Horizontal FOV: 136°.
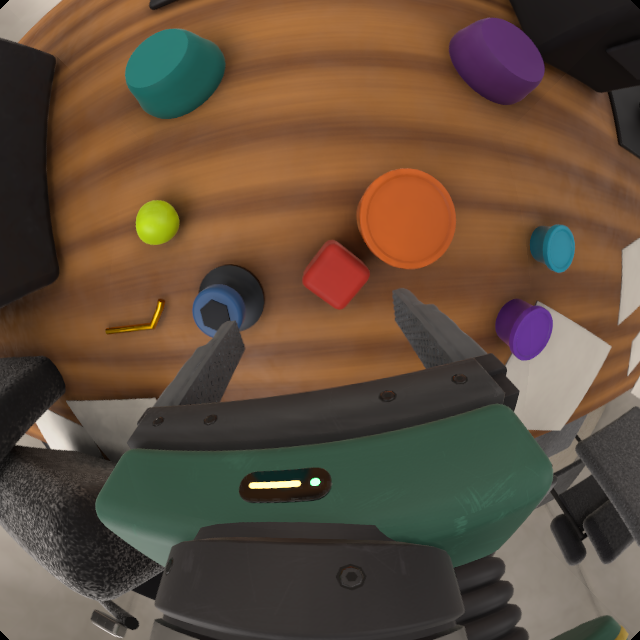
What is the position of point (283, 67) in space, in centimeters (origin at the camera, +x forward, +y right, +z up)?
(18.8, -3.8, 26.0)

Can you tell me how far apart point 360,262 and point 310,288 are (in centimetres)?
5.0

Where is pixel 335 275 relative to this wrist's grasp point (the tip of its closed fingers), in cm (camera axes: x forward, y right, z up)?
(4.2, 1.6, 3.9)

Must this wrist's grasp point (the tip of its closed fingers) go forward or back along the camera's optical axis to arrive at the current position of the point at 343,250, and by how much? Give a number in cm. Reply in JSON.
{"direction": "forward", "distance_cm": 3.8}

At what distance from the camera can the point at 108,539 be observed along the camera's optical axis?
168 mm

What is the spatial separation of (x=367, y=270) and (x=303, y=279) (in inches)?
2.23

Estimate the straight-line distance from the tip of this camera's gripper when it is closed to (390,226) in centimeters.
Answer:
9.7

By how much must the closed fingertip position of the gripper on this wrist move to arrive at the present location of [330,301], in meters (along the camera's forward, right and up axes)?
(0.052, 0.012, 0.017)

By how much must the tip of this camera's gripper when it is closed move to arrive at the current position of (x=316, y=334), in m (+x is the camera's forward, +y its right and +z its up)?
(0.117, -0.001, -0.016)

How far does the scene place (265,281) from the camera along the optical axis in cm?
27.9

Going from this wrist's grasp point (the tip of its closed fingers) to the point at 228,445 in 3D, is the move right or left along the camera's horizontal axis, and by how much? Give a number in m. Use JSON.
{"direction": "left", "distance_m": 0.020}

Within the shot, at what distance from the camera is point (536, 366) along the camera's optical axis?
12.75 inches

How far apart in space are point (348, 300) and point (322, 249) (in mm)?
52

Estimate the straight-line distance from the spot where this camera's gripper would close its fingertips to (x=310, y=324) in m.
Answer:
0.112

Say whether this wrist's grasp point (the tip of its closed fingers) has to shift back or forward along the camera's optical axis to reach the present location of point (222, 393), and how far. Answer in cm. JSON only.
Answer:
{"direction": "back", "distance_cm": 4.5}

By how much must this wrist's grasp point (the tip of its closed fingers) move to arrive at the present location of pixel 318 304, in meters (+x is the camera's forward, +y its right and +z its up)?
(0.103, 0.001, 0.017)

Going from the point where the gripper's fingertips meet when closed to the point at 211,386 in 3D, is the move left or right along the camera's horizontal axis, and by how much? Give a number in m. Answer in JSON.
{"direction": "left", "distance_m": 0.054}

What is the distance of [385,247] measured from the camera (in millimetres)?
208

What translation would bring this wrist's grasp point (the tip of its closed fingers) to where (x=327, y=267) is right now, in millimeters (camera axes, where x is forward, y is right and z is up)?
(40, 9, 45)

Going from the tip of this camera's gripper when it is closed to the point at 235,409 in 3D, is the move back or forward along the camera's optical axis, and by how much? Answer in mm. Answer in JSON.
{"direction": "back", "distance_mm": 112}
